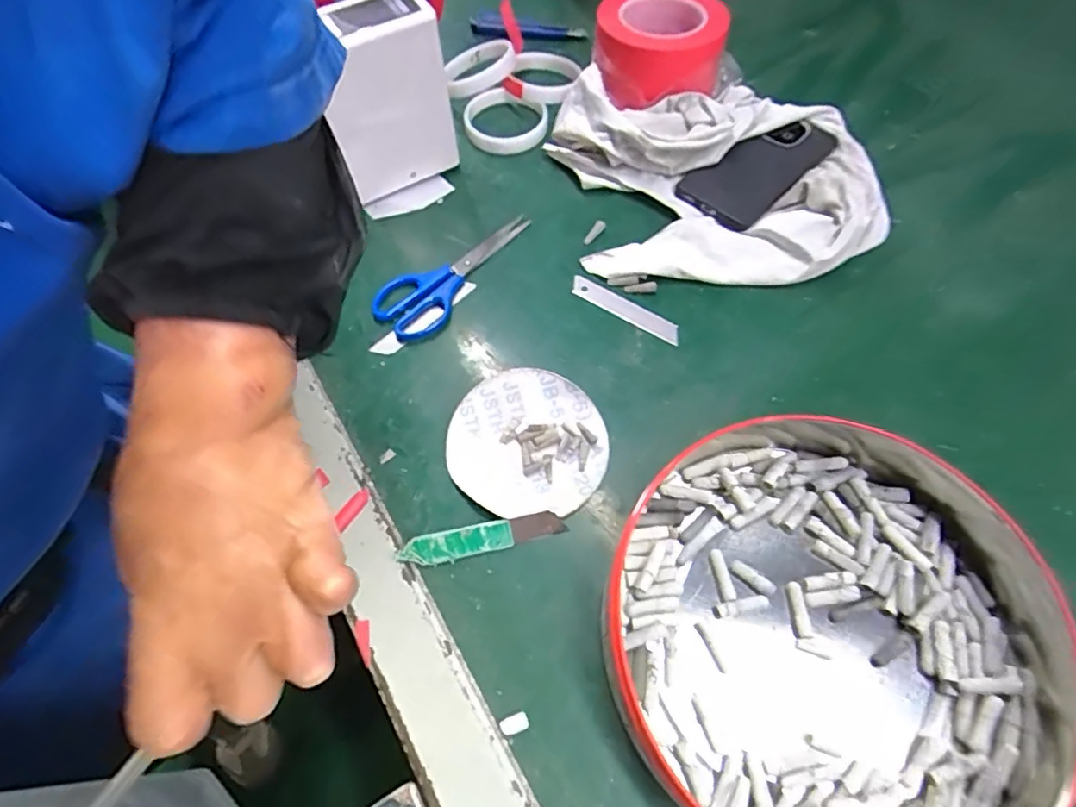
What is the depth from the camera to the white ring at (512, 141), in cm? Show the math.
Opposite edges: (463, 121), (548, 121)
Real size across the line of sight ≈ 8.8 cm
Apparent size = 548 − 463 = 85 px
Focal length ≈ 590 px
Distance from the camera = focal length × real size ÷ apparent size = 590 × 8.8 ÷ 85 = 61.1 cm
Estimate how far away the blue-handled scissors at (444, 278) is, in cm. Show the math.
Opposite edges: (371, 304), (530, 225)
Real size across the line of sight ≈ 15.6 cm
Apparent size = √((530 − 371)² + (304 − 225)²) = 178 px
Distance from the camera = focal length × real size ÷ apparent size = 590 × 15.6 ÷ 178 = 51.7 cm
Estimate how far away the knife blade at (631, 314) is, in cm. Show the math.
Opposite edges: (572, 282), (677, 337)
Real size across the line of sight ≈ 9.9 cm
Apparent size = √((677 − 572)² + (337 − 282)²) = 119 px
Distance from the camera = focal length × real size ÷ apparent size = 590 × 9.9 ÷ 119 = 49.1 cm
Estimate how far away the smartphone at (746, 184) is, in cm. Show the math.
Opposite edges: (703, 214), (803, 122)
Real size across the line of sight ≈ 12.7 cm
Apparent size = √((803 − 703)² + (214 − 122)²) = 136 px
Distance from the camera = focal length × real size ÷ apparent size = 590 × 12.7 ÷ 136 = 55.1 cm
